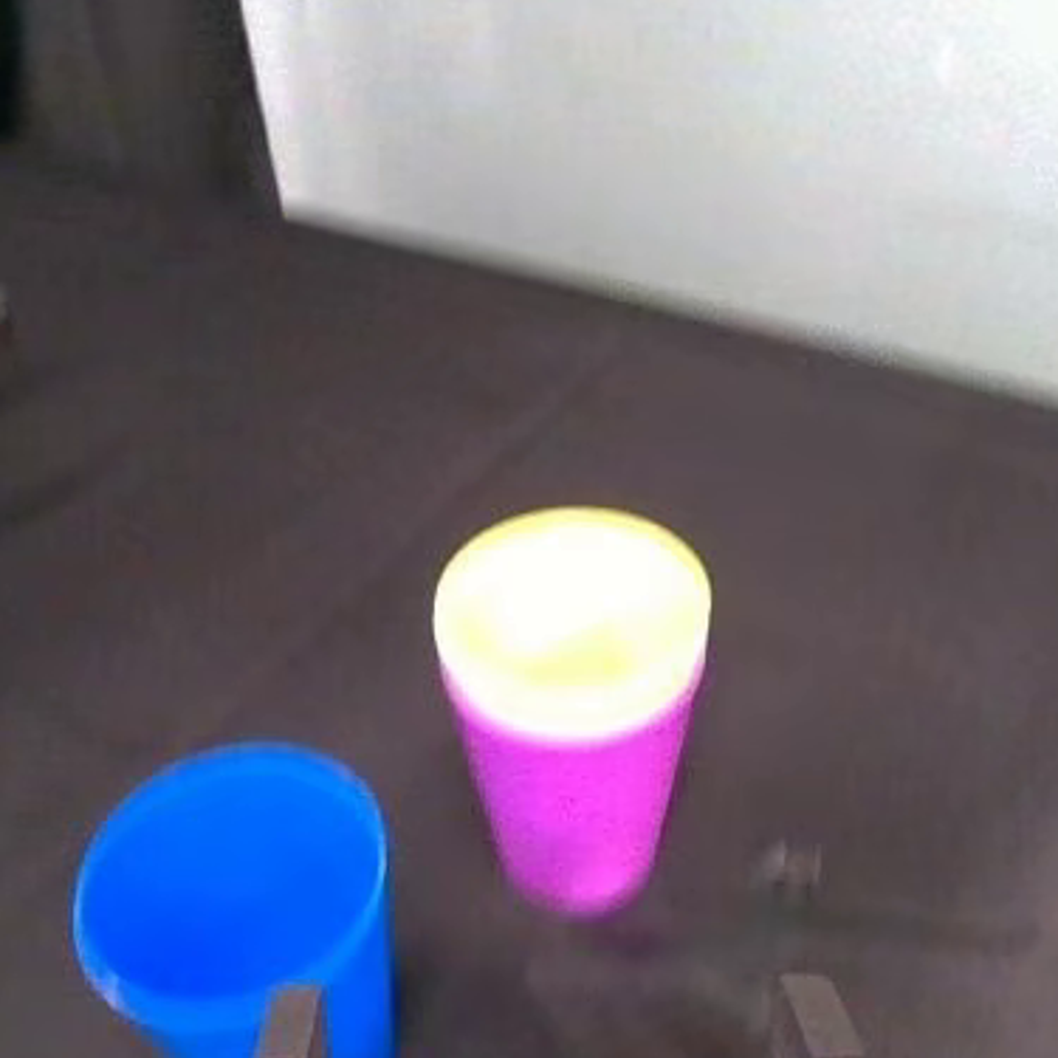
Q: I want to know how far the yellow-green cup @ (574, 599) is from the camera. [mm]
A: 264 millimeters.
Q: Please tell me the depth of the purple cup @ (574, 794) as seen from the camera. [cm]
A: 26.0 centimeters.
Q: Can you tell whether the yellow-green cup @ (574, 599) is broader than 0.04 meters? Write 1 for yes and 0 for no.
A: 1
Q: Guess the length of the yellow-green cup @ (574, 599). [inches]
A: 4.0 inches.
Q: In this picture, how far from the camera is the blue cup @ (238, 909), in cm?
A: 27.3 centimeters.
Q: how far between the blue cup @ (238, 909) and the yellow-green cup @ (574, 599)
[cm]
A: 11.2 centimeters.
